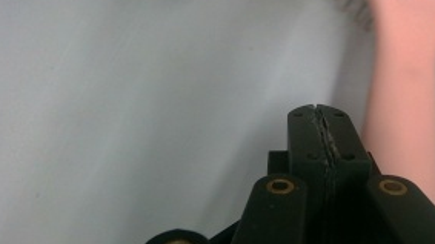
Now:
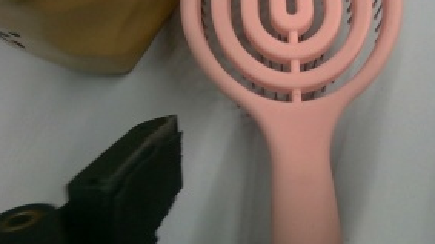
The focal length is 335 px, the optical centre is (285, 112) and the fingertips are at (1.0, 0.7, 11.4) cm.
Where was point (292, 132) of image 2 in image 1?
[408, 22]
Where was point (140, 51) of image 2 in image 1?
out of view
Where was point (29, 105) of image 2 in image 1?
[119, 8]
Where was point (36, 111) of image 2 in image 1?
[125, 14]
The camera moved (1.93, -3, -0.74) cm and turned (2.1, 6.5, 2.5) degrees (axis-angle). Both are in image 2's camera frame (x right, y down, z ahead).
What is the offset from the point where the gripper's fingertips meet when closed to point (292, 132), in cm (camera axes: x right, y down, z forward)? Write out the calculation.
Same point in image 1: (408, 22)
Lens distortion: small
With the camera's turn undone = (408, 22) rotated by (-2.1, -6.5, -2.5) degrees = (362, 34)
Parallax in y = 34 - 132 = -98 px
Pixels from centre = 34 - 112 = -78 px
Depth = (focal length * move down - pixels from centre * move ahead) / parallax = (335 * (-3) - (-78) * (-0.74)) / (-98) = (-1005 - 57.72) / (-98) = -1062.72 / (-98) = 10.8 cm
Right of the camera = (x - centre x) * depth / focal length = (292 - 285) * 10.8 / 335 = 0.2 cm
Down from the camera = (y - centre y) * depth / focal length = (132 - 112) * 10.8 / 335 = 0.6 cm
Offset = (right, down, depth) - fingertips = (0.2, 0.6, 10.8) - (1.0, 0.7, 11.4) = (-0.8, -0.1, -0.6) cm
If I closed now, would that point be between the fingertips? yes
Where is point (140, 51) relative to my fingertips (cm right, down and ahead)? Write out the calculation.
Same point in image 1: out of view, so can't triangulate
Estimated depth: about 13.1 cm
Right of the camera = (x - centre x) * depth / focal length = (140 - 285) * 13.1 / 335 = -5.7 cm
Down from the camera = (y - centre y) * depth / focal length = (51 - 112) * 13.1 / 335 = -2.4 cm
Offset = (right, down, depth) - fingertips = (-5.7, -2.4, 13.1) - (1.0, 0.7, 11.4) = (-6.7, -3.1, 1.7) cm
If I closed now, would that point be between the fingertips? no
